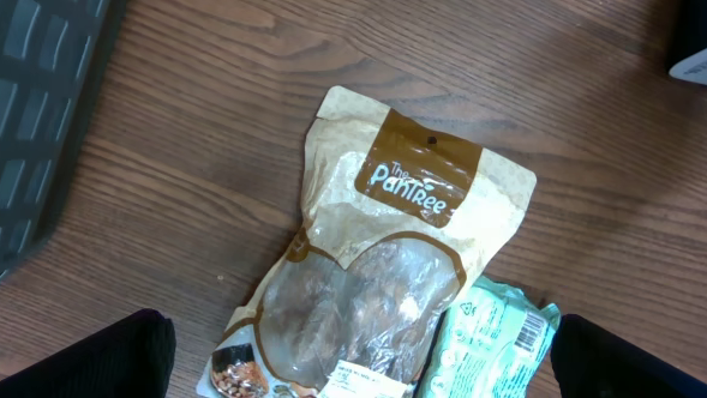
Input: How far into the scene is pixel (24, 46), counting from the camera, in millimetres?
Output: 167 mm
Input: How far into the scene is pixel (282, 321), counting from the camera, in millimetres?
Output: 250 mm
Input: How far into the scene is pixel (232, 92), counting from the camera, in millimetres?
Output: 267 mm
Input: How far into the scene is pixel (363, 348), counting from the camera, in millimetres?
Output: 248 mm
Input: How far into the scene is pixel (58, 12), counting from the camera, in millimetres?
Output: 180 mm
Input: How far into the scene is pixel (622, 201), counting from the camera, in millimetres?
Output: 291 mm
